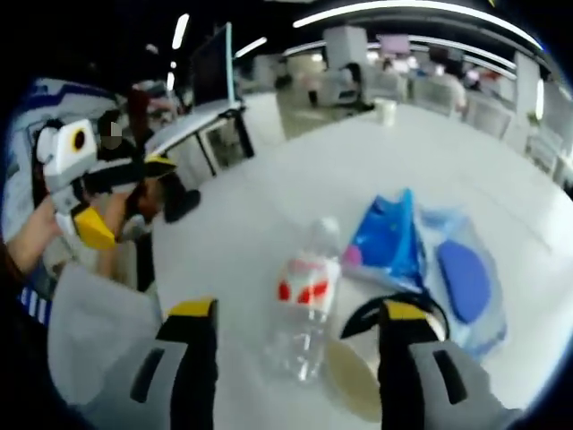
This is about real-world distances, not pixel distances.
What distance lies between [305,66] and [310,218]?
18.232ft

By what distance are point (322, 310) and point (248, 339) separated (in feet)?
0.318

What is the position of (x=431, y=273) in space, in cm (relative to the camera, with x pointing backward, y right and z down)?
(-16.8, 15.3, 6.2)

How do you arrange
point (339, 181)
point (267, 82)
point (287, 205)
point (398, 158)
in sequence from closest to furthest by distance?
1. point (287, 205)
2. point (339, 181)
3. point (398, 158)
4. point (267, 82)

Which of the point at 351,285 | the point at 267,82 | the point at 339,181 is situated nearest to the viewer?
the point at 351,285

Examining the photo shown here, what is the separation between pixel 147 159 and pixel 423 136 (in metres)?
0.654

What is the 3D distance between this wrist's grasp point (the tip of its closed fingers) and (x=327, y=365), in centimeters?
8.7

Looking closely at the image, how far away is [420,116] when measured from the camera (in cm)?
59.6

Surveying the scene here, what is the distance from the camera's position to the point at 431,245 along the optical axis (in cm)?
19.2

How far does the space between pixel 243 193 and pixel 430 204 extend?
340 mm

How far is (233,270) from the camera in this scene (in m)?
0.238

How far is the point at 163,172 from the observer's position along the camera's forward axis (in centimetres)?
20.1

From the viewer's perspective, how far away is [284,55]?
3.831 metres

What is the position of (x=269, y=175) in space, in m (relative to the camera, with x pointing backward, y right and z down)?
(-0.394, -0.053, -0.092)

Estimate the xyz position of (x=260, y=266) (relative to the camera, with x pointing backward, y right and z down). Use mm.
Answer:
(-237, -45, 62)

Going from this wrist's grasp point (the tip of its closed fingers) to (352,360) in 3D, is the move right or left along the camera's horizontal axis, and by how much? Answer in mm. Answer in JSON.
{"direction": "right", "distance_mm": 24}

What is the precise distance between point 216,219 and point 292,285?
0.742 feet

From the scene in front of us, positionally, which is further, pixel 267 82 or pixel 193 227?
pixel 267 82

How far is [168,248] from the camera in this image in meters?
0.292

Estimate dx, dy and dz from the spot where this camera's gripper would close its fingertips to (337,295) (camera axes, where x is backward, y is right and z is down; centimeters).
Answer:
(-6.4, 3.5, 2.8)

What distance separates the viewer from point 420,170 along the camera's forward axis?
1.058 feet

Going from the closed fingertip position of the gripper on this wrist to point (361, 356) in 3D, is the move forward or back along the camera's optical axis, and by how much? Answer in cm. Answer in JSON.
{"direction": "back", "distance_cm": 4.5}

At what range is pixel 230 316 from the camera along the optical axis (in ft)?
0.630

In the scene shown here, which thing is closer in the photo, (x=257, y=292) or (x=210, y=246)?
(x=257, y=292)

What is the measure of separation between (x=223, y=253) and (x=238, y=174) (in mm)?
230

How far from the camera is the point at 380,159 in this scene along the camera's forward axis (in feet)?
1.213

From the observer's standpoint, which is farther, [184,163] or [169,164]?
[184,163]
